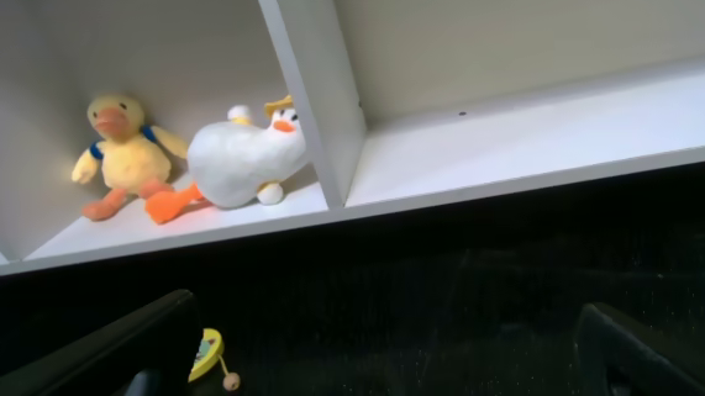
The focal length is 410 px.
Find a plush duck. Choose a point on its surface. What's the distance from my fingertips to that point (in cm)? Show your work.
Where the fingertips would meet: pixel (394, 301), depth ~ 9.9 cm
Plush duck: pixel (130, 156), depth ~ 42.0 cm
Forward = object depth - fingertip depth = 42.0 - 9.9 = 32.1 cm
Right of the fingertips ~ -27.5 cm
Down from the fingertips ~ -5.3 cm
Straight-line distance = sqrt(forward**2 + right**2 + down**2) = sqrt(32.1**2 + (-27.5)**2 + (-5.3)**2) = 42.6 cm
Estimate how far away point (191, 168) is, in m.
0.346
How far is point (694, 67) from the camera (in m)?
0.426
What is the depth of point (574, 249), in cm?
34.7
